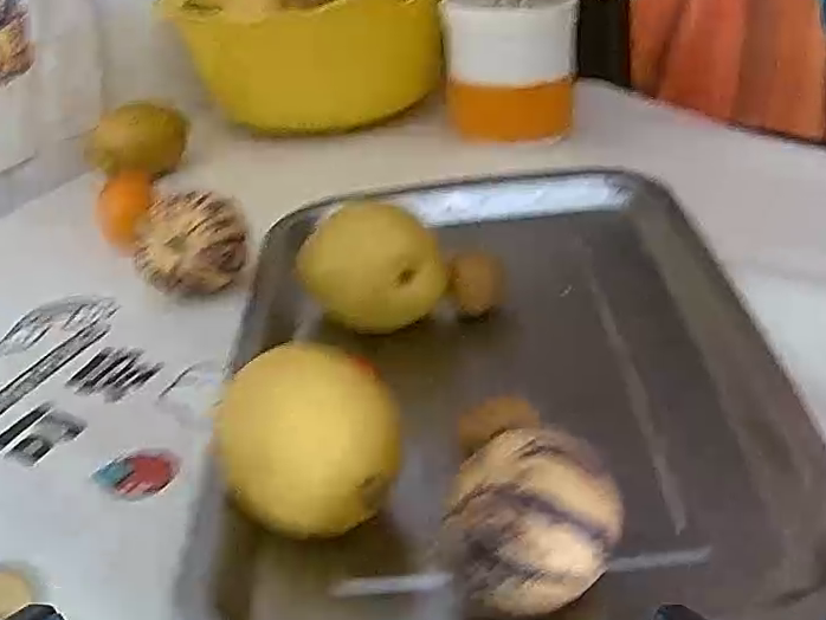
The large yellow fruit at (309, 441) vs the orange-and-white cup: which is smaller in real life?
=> large yellow fruit
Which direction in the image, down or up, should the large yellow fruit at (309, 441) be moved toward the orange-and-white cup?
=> up
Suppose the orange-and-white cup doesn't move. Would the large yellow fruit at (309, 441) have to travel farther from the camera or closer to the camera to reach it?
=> farther
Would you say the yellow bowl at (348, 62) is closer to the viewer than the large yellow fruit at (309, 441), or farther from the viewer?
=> farther
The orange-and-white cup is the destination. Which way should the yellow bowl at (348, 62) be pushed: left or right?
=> right
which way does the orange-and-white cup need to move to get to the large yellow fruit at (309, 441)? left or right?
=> left
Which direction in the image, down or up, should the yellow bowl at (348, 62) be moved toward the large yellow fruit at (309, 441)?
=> down
